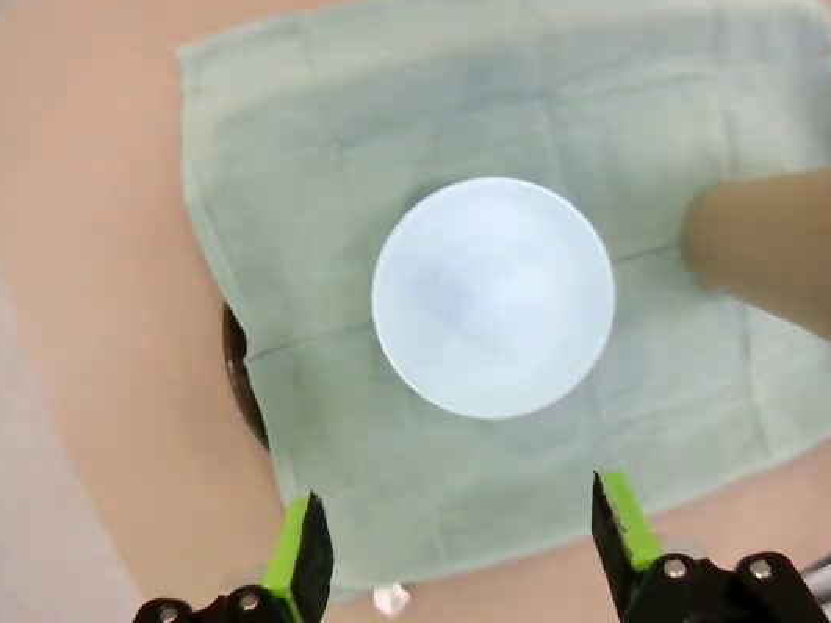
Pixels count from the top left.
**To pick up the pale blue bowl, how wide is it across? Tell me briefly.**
11.5 centimeters

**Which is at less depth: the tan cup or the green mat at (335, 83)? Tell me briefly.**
The tan cup, I think.

